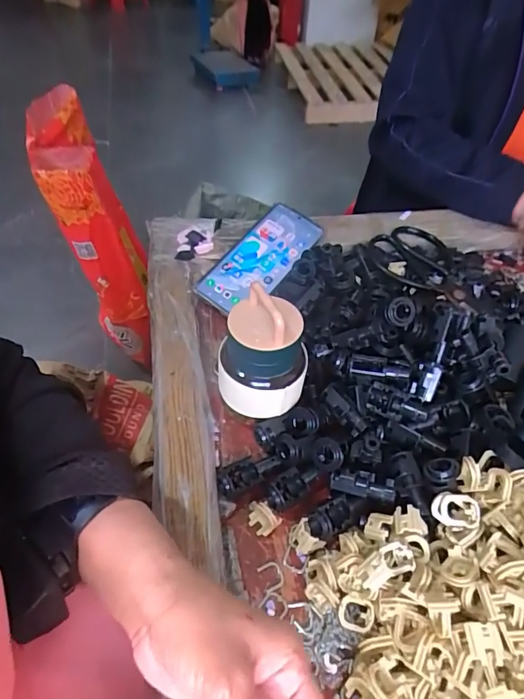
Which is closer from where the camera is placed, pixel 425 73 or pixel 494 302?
pixel 494 302

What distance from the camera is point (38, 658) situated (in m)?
0.255

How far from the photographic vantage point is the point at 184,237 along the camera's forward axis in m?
0.560

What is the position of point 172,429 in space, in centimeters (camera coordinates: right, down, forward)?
(-7.9, 7.1, 39.7)

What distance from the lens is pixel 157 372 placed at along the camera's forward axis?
441 mm

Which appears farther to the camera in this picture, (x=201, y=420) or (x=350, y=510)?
(x=201, y=420)

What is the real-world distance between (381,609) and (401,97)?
601 mm

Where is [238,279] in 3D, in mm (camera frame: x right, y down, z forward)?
(-27, -81, 519)

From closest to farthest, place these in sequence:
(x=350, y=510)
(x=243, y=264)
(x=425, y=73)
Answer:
1. (x=350, y=510)
2. (x=243, y=264)
3. (x=425, y=73)

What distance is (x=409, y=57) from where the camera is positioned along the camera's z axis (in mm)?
558

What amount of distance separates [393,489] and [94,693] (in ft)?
0.806

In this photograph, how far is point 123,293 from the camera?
103.2 cm

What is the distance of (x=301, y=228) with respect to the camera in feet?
1.771

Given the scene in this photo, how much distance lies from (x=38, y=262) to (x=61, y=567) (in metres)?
1.741

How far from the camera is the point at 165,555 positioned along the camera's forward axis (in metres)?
0.233

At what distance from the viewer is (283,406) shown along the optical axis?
0.396 m

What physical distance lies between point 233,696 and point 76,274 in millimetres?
1720

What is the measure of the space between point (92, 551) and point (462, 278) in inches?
18.98

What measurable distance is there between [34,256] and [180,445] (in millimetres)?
1650

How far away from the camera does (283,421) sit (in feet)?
1.307

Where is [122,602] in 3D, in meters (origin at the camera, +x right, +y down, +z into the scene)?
(-0.071, 0.128, 0.227)

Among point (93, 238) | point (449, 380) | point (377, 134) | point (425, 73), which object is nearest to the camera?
point (449, 380)

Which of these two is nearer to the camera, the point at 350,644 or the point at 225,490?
the point at 350,644
